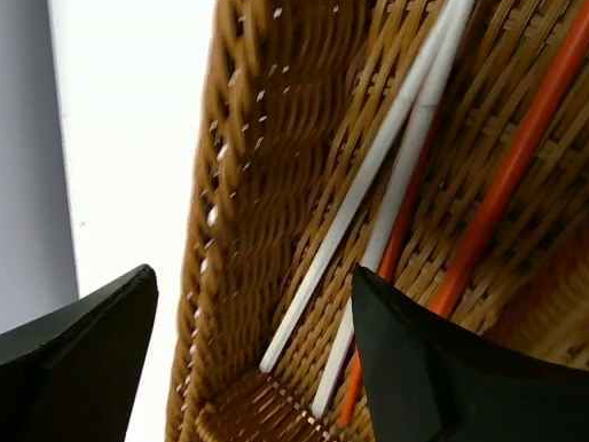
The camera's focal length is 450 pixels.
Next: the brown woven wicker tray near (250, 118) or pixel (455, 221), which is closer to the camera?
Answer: The brown woven wicker tray near (250, 118).
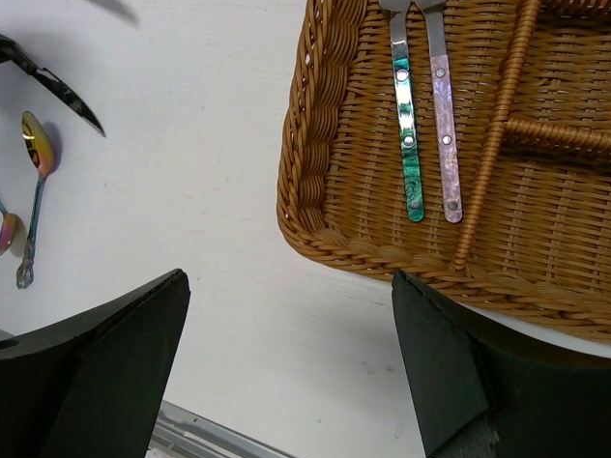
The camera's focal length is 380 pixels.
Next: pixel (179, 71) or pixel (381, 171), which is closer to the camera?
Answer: Pixel (381, 171).
